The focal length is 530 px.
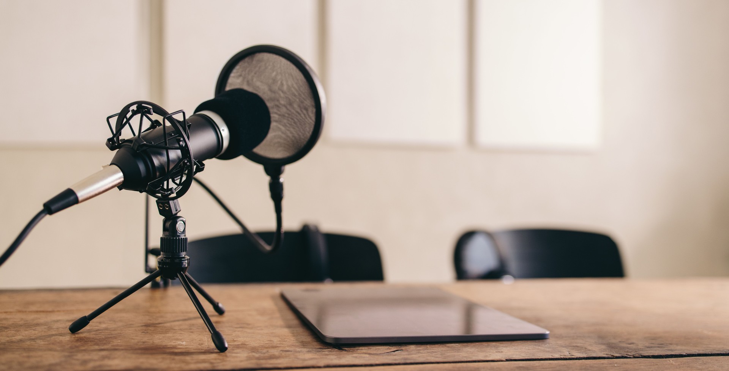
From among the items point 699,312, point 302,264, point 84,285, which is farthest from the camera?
point 84,285

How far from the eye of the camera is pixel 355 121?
2.49m

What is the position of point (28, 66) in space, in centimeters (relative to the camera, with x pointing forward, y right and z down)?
(223, -141, -50)

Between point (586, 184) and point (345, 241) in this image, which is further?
point (586, 184)

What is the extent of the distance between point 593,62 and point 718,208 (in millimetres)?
1100

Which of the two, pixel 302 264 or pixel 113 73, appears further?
pixel 113 73

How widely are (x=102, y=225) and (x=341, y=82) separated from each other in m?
1.23

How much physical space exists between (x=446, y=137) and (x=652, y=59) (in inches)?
49.4

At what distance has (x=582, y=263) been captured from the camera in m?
1.77

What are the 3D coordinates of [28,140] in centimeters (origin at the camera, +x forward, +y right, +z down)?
(225, -142, -19)

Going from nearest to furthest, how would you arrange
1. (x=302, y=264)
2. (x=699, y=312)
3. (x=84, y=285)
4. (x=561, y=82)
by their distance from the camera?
1. (x=699, y=312)
2. (x=302, y=264)
3. (x=84, y=285)
4. (x=561, y=82)

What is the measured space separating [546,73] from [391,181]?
969 millimetres

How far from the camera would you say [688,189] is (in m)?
2.91

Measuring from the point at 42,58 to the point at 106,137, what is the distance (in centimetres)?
41

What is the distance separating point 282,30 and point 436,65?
0.75 m

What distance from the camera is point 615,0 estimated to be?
2811 mm

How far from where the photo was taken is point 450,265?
2.64 m

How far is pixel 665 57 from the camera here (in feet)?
9.40

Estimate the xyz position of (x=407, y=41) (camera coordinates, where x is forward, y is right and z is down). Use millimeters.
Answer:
(2533, 203, -685)

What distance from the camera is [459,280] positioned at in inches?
62.1

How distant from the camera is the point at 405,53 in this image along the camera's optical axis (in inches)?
99.7

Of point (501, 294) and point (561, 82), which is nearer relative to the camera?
point (501, 294)

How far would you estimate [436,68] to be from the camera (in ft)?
8.42
